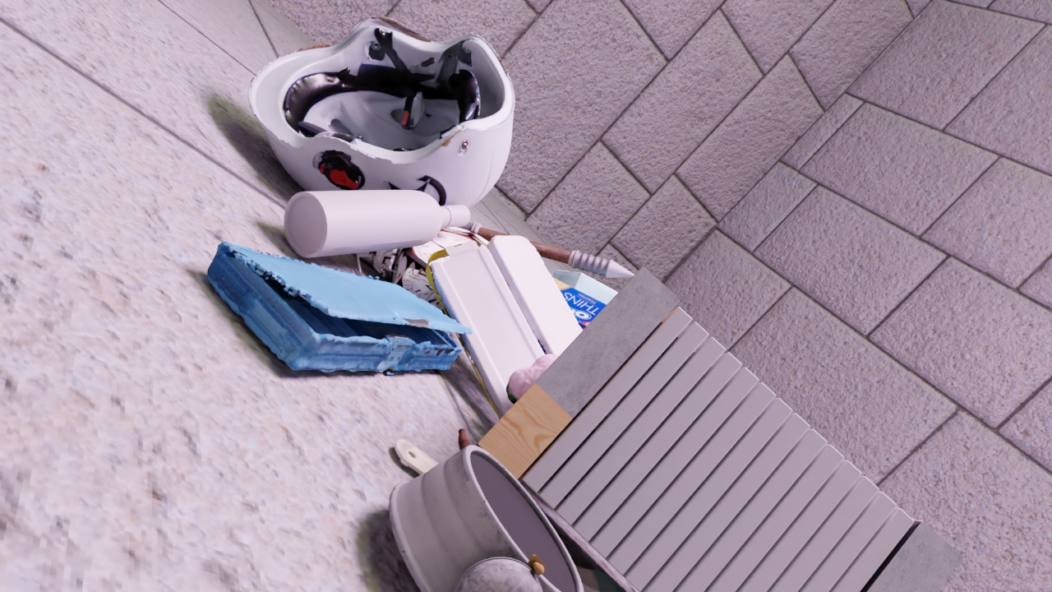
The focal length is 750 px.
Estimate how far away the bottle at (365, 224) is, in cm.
66.9
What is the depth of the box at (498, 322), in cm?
66.6
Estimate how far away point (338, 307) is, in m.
0.509
